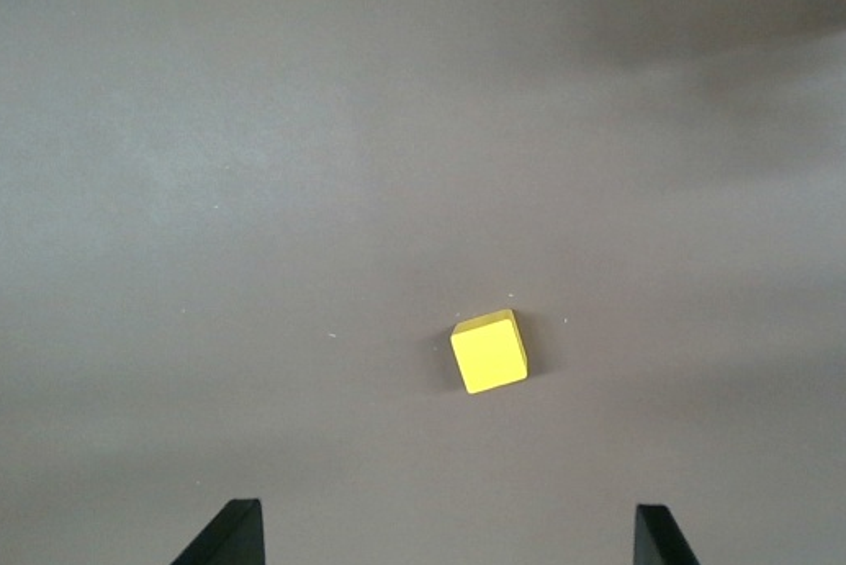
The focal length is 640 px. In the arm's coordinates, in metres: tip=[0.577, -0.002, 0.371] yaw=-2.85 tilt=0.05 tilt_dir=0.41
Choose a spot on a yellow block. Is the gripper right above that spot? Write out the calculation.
Yellow block: at (486, 343)
Where the gripper would land: (499, 306)
Gap right in the picture ~ -0.009 m
Gap up in the picture ~ -0.021 m
Picture right, in the arm's axes = (cos(yaw), sin(yaw)) = (cos(-2.85), sin(-2.85)) = (-0.958, -0.287)
Picture up, in the arm's axes = (-sin(yaw), cos(yaw)) = (0.287, -0.958)
Move = gap right * picture right + gap up * picture up = -0.009 * (-0.958, -0.287) + (-0.021) * (0.287, -0.958) = (0.003, 0.023) m
Goal = tip + move = (0.577, -0.002) + (0.003, 0.023) = (0.580, 0.021) m
Distance to move = sqrt(0.003**2 + 0.023**2) = 0.023 m
Lined up (within 0.02 m)? 0.023 >= 0.02, so no
